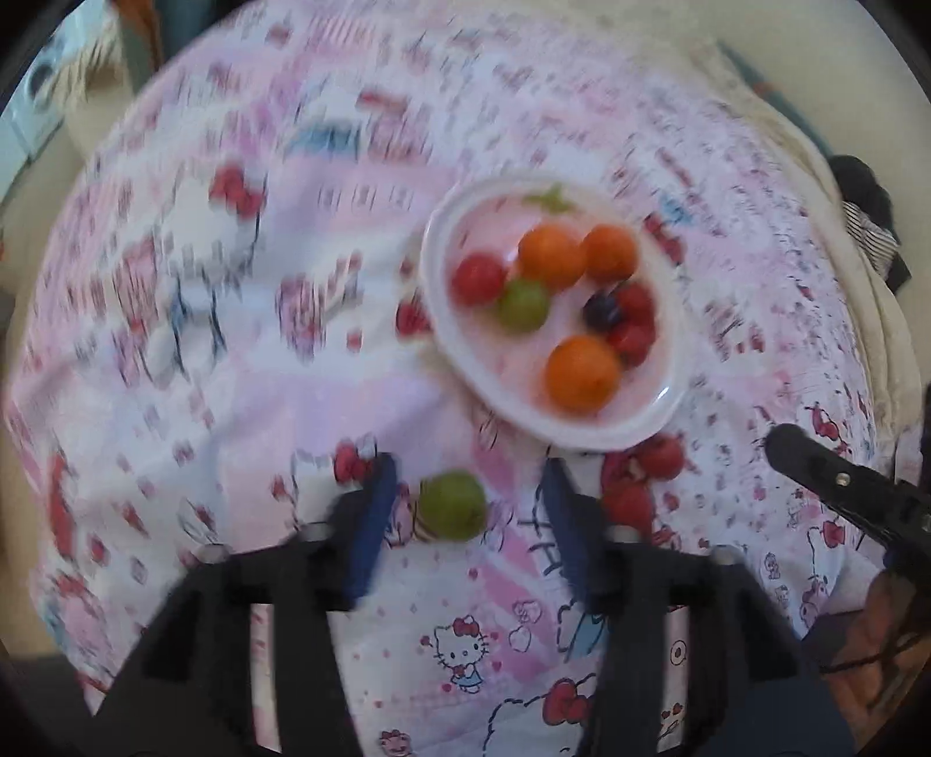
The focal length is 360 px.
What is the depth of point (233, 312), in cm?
15.9
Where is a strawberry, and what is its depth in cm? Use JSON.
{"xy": [626, 504], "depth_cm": 17.1}
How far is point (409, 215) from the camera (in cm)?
20.2
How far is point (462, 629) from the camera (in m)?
0.134
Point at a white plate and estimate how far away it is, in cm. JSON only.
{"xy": [443, 326], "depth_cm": 17.4}
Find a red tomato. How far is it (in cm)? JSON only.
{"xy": [661, 457], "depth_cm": 19.0}
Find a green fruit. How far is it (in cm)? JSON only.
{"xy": [452, 505], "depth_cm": 14.4}
